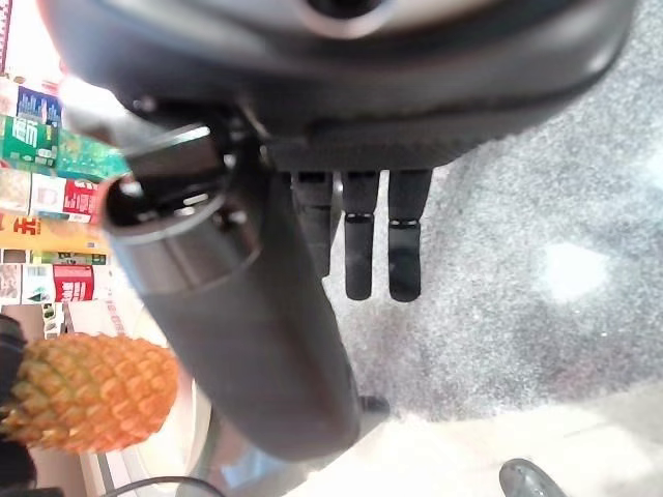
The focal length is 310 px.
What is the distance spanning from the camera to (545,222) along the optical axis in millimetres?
378

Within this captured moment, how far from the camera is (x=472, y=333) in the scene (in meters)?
0.43

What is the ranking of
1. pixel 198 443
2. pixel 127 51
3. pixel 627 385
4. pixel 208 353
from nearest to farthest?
1. pixel 127 51
2. pixel 208 353
3. pixel 198 443
4. pixel 627 385

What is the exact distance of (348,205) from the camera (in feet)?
0.53

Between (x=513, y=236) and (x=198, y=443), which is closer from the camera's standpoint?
(x=198, y=443)

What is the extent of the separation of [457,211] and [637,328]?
0.766 feet

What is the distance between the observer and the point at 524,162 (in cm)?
39.8

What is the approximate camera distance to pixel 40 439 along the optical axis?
18.6 centimetres

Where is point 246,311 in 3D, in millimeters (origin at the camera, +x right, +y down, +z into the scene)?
(-15, 10, 57)

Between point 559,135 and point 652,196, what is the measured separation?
0.379 feet

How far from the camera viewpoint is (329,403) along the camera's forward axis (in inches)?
3.10

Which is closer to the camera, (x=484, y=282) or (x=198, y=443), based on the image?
(x=198, y=443)

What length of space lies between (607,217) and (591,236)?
0.02 metres

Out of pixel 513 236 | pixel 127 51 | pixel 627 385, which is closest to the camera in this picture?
pixel 127 51

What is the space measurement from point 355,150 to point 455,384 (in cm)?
45.8

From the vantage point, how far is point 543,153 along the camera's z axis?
0.39 meters

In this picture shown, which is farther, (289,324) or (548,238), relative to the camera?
(548,238)

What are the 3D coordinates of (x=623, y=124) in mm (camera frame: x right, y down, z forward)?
(318, -144, 335)

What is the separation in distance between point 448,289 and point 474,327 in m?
0.06

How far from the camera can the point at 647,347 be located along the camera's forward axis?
31.2 centimetres

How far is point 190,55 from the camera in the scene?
4.0 cm

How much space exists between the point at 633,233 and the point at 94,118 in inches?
17.68

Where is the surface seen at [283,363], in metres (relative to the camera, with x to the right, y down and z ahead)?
(-0.010, 0.023, 0.066)
